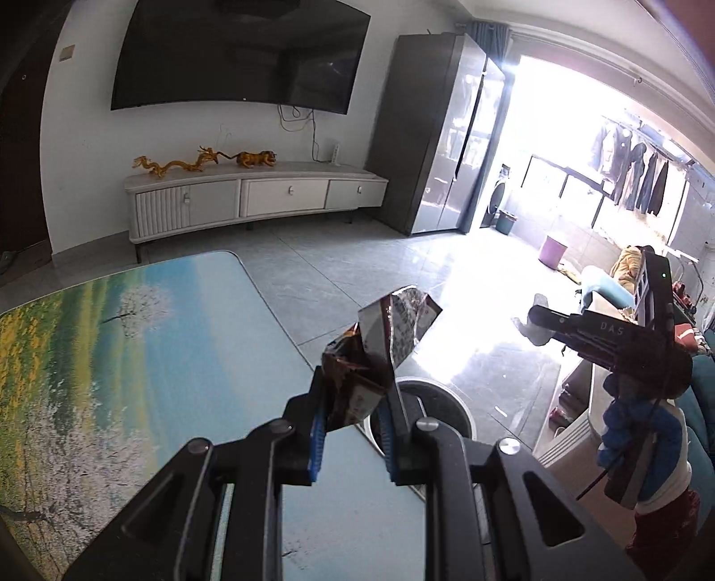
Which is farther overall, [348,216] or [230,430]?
[348,216]

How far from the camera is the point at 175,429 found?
0.675ft

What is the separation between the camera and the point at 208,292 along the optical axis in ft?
1.24

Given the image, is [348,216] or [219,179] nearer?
[219,179]

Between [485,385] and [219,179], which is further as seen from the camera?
[219,179]

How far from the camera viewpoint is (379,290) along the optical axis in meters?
1.39

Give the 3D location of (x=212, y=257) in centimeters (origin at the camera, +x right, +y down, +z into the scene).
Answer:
(-25.9, -8.1, 45.4)

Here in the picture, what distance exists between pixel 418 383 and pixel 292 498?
0.45 metres

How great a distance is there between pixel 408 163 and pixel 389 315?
213.3cm

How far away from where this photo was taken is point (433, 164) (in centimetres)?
177.8

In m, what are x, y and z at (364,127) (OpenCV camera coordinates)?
(0.094, -1.442, 1.950)

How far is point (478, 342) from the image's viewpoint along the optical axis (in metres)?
1.22

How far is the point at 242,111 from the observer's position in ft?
4.13

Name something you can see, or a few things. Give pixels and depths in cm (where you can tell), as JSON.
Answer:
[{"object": "crumpled foil snack wrapper", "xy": [384, 344], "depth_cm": 9.0}, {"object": "table", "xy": [133, 357], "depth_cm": 24.9}, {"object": "white TV cabinet", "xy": [250, 196], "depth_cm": 139.9}, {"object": "sofa", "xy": [688, 402]}, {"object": "round white-rimmed trash bin", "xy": [440, 404], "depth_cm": 58.5}]

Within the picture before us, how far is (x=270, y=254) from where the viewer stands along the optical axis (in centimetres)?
144.1

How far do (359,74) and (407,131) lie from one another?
61.2 centimetres

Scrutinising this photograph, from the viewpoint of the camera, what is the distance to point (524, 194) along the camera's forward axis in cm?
325.8

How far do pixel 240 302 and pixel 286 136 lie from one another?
1.66 metres
